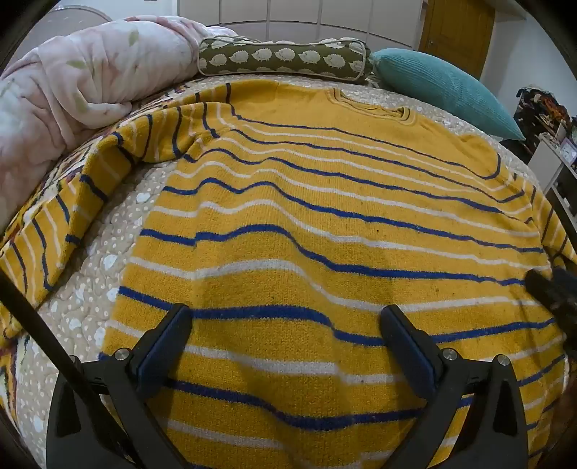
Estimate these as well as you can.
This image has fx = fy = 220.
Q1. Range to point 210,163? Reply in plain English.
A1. It's roughly 157 mm from the lens.

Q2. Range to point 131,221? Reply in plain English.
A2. It's roughly 137 mm from the lens.

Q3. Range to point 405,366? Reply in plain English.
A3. It's roughly 75 mm from the lens.

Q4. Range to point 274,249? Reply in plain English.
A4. It's roughly 102 mm from the lens.

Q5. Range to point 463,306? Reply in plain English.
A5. It's roughly 98 mm from the lens.

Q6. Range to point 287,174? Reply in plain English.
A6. It's roughly 158 mm from the lens.

